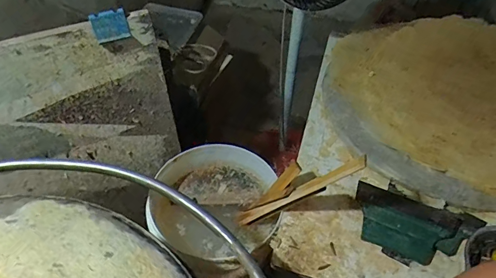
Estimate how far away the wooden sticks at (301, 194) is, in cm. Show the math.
Edges: (239, 222), (366, 160)
Real size ≈ 28.4 cm
Size in the image = √((366 − 239)² + (222 − 160)²) = 141 px
Focal length ≈ 390 px
Distance = focal length × real size ÷ size in the image = 390 × 28.4 ÷ 141 = 78.6 cm
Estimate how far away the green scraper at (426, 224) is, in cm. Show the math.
Edges: (357, 185), (486, 225)
Real size ≈ 27.0 cm
Size in the image = √((486 − 357)² + (225 − 185)²) = 135 px
Distance = focal length × real size ÷ size in the image = 390 × 27.0 ÷ 135 = 78.0 cm
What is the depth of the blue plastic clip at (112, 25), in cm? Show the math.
Edges: (93, 30), (127, 21)
Real size ≈ 7.0 cm
Size in the image = √((127 − 93)² + (30 − 21)²) = 35 px
Distance = focal length × real size ÷ size in the image = 390 × 7.0 ÷ 35 = 78.0 cm
